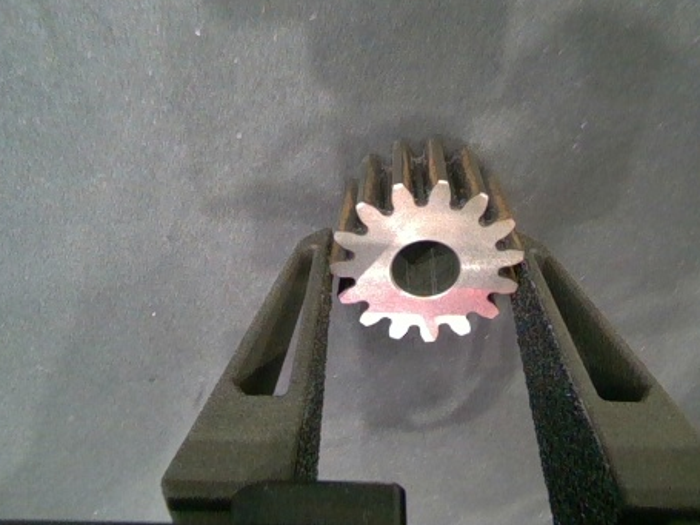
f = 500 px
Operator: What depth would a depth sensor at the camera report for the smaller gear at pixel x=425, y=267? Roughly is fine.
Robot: 12 centimeters.
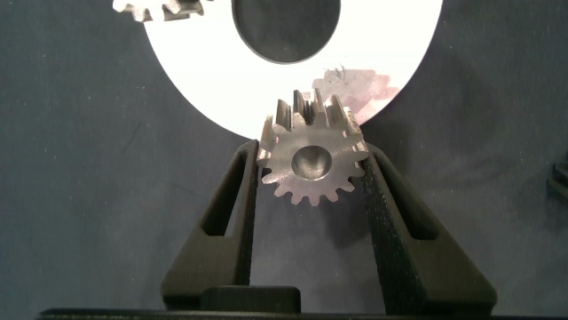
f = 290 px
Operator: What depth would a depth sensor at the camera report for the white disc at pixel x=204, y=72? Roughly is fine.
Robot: 15 centimeters.
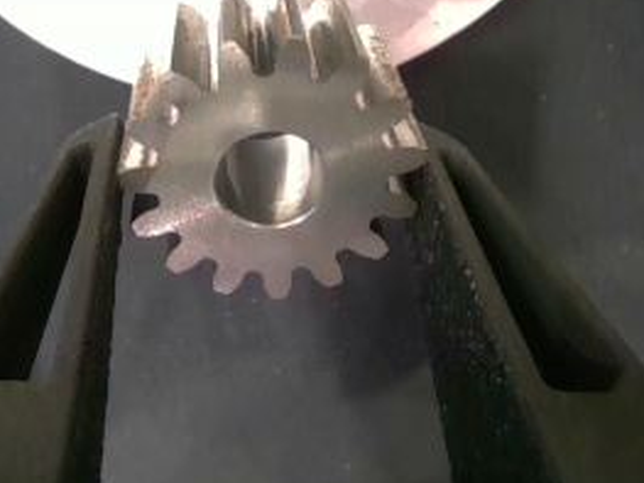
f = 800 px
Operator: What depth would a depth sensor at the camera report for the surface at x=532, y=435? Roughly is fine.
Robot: 8 centimeters.
